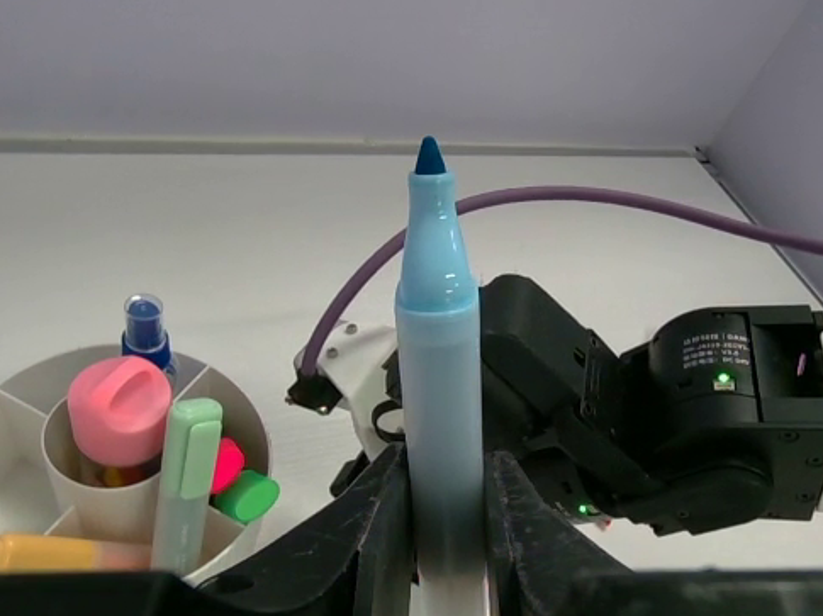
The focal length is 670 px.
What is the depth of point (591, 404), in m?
0.260
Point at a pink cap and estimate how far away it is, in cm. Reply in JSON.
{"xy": [119, 399], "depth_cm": 28.1}
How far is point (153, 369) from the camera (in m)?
0.297
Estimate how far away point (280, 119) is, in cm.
67.8
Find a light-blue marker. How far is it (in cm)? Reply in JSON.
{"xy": [440, 292], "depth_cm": 10.8}
